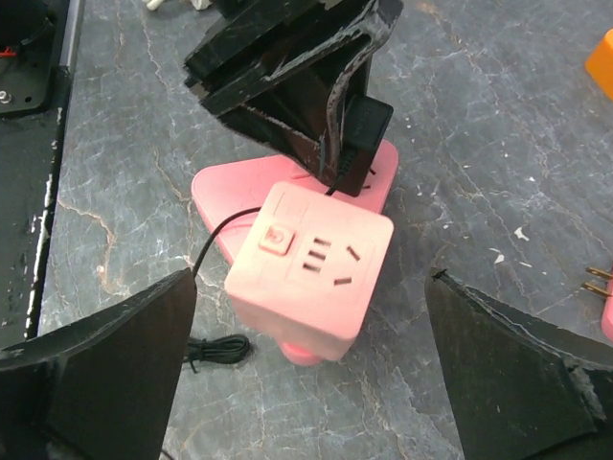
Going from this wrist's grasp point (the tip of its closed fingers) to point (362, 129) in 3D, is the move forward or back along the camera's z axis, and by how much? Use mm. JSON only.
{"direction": "forward", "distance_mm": 68}

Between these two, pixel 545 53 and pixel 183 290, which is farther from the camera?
pixel 545 53

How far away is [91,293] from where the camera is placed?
11.92 inches

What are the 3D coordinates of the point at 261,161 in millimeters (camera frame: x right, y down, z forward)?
(-28, -44, 265)

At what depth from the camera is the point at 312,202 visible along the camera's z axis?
18.7 centimetres

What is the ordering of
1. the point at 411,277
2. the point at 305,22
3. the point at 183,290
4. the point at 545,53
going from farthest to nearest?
the point at 545,53
the point at 411,277
the point at 305,22
the point at 183,290

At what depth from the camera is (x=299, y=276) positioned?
172 millimetres

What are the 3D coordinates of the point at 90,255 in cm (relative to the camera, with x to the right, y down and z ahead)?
(-16.3, 1.9, 31.5)

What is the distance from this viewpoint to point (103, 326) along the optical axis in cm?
9.2

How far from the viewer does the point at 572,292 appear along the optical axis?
270 millimetres

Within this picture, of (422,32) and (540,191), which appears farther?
(422,32)

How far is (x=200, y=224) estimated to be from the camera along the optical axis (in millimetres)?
315

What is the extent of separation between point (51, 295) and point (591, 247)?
0.386 m

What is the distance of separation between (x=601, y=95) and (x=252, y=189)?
0.291 metres

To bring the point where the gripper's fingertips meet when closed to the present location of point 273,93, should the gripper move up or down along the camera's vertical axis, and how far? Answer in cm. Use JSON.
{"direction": "up", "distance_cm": 8.0}

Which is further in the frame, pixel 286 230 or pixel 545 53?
pixel 545 53

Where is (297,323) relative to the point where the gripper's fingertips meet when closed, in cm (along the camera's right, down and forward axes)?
(-0.5, 2.0, 1.7)

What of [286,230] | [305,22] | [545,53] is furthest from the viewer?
[545,53]

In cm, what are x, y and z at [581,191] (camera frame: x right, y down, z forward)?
(20.1, -2.8, 29.7)

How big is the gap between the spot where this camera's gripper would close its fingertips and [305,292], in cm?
2.1

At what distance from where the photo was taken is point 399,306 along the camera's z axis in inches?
10.94

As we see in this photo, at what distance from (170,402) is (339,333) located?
0.220 feet

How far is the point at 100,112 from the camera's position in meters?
0.367

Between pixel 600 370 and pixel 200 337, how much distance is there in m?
0.257

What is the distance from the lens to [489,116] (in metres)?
0.328

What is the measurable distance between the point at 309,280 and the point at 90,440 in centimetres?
10.2

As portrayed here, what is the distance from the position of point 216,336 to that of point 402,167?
185 mm
